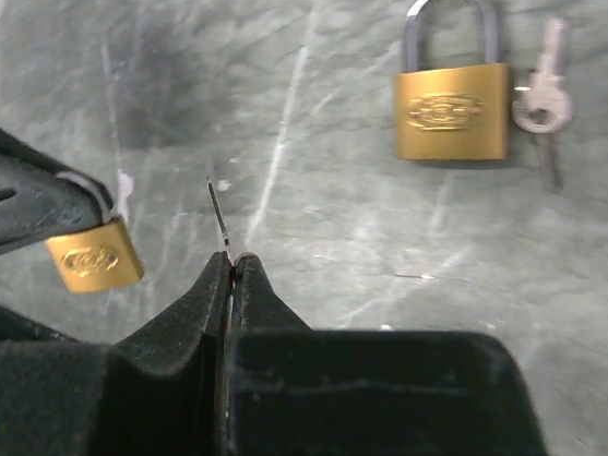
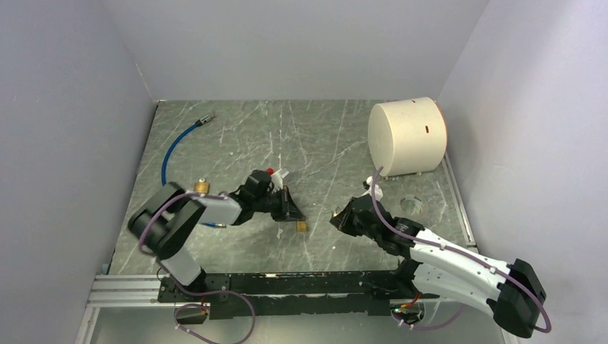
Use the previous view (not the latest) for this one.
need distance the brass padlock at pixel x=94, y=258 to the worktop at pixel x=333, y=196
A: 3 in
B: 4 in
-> B
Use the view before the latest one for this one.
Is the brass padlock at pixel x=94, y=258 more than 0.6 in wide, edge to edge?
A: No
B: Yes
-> B
